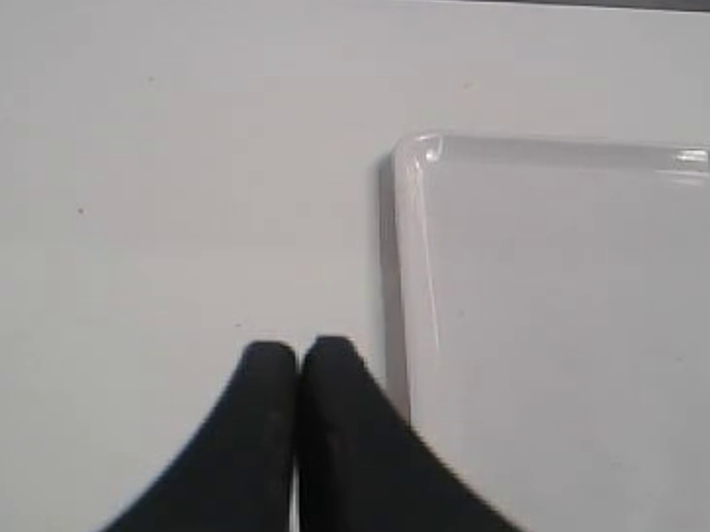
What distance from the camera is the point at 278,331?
15.44 inches

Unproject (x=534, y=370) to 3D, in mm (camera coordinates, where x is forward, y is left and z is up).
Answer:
(387, -70, -40)

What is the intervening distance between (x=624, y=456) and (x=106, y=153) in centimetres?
28.8

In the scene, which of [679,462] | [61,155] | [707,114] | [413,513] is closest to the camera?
[413,513]

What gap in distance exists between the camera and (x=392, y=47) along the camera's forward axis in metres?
0.617

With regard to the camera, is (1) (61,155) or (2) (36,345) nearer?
(2) (36,345)

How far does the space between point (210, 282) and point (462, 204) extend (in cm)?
13.6

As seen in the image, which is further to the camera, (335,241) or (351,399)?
(335,241)

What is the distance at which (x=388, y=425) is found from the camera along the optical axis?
0.314ft

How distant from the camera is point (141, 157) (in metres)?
0.489

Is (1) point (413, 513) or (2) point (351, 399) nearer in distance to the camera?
(1) point (413, 513)

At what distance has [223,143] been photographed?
0.506 metres

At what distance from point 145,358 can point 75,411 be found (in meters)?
0.035

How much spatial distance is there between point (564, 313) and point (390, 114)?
0.181 m

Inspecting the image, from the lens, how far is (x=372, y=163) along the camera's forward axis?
0.501 meters

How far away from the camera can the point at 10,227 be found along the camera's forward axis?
43.2 centimetres

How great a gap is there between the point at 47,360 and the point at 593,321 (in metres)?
0.222

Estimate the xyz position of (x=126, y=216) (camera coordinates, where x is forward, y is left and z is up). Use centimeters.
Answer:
(44.6, 10.8, 2.3)

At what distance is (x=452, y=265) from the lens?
1.429 feet

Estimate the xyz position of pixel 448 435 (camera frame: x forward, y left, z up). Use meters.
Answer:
(0.358, -0.034, -0.061)

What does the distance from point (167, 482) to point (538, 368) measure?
1.046ft

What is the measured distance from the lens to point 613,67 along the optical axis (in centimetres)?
61.7

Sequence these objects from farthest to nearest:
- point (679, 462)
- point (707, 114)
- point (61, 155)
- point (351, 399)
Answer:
point (707, 114) > point (61, 155) > point (679, 462) > point (351, 399)
